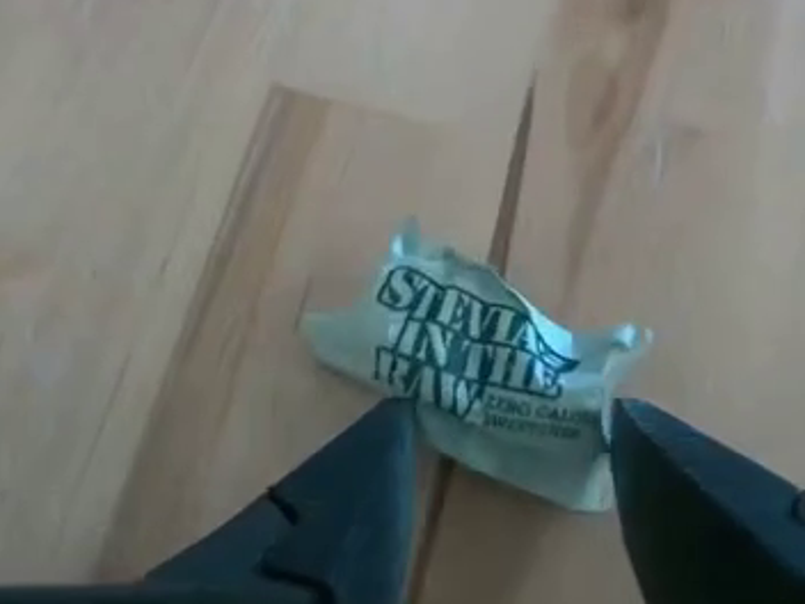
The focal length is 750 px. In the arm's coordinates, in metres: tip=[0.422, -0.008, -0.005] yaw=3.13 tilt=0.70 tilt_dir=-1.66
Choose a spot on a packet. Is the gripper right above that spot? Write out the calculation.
Packet: pixel (520, 442)
Spot straight below the gripper: (529, 440)
Error right in the picture ≈ -0.001 m
Error up in the picture ≈ 0.000 m
Picture right, in the arm's axes = (cos(yaw), sin(yaw)) = (cos(3.13), sin(3.13)) = (-1.000, 0.012)
Picture up, in the arm's axes = (-sin(yaw), cos(yaw)) = (-0.012, -1.000)
Move = error right × picture right + error up × picture up = -0.001 × (-1.000, 0.012) + 0.000 × (-0.012, -1.000) = (0.001, 0.000) m
Goal = tip + move = (0.422, -0.008) + (0.001, 0.000) = (0.423, -0.008) m
Length of the move = √(0.001² + 0.000²) = 0.001 m
Lined up (within 0.02 m)? 0.001 < 0.02, so yes
